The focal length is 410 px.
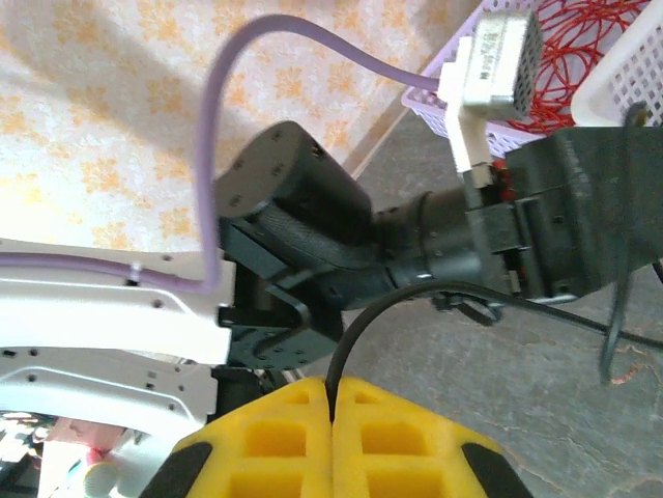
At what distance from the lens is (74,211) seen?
56.4 cm

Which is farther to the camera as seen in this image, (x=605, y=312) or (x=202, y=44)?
(x=202, y=44)

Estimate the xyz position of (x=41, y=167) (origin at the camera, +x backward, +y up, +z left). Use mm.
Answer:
(-523, 102, 384)

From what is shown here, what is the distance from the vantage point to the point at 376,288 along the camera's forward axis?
22.8 centimetres

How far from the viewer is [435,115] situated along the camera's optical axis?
0.511m

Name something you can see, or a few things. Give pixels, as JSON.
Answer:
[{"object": "black cable", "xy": [342, 348]}]

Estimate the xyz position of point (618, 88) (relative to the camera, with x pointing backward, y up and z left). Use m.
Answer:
(-0.353, 0.138, -0.250)

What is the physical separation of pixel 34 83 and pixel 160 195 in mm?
200

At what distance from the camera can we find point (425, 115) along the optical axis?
553 millimetres

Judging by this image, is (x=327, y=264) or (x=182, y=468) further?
(x=327, y=264)

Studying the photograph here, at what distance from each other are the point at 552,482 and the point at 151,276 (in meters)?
0.335

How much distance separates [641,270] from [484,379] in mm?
168

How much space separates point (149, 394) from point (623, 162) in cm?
36.8

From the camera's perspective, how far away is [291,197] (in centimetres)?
17.8

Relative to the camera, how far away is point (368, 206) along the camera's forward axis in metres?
0.208

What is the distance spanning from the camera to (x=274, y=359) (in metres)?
0.261

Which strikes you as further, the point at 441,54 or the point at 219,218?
the point at 441,54

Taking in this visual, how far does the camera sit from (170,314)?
0.232m
